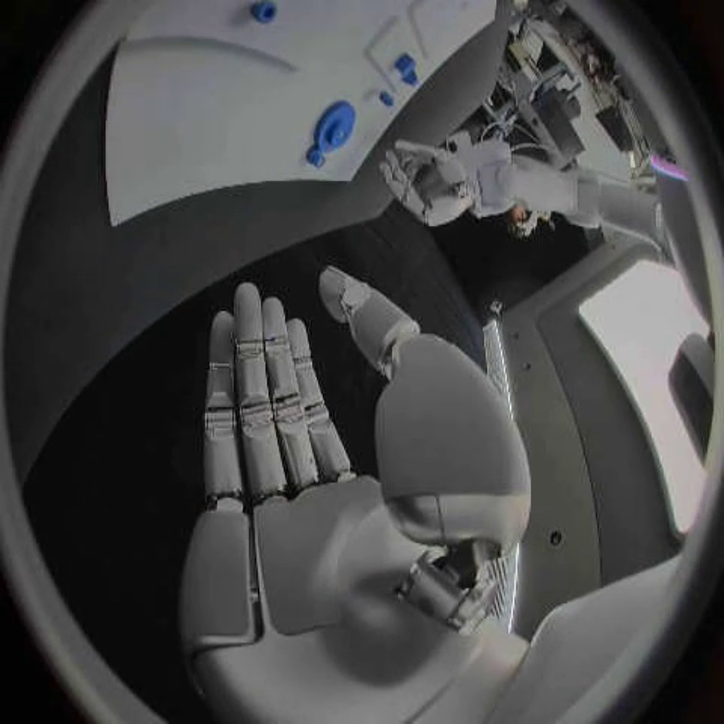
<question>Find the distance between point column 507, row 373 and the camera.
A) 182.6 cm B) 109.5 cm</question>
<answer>A)</answer>
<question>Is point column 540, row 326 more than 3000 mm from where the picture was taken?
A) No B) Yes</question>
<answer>A)</answer>
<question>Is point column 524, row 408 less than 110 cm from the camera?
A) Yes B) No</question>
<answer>B)</answer>
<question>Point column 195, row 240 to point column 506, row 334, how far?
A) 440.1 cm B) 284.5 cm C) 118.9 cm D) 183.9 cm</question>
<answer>B)</answer>
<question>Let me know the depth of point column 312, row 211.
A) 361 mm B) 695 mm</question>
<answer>A)</answer>
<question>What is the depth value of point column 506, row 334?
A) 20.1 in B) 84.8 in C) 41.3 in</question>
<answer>B)</answer>
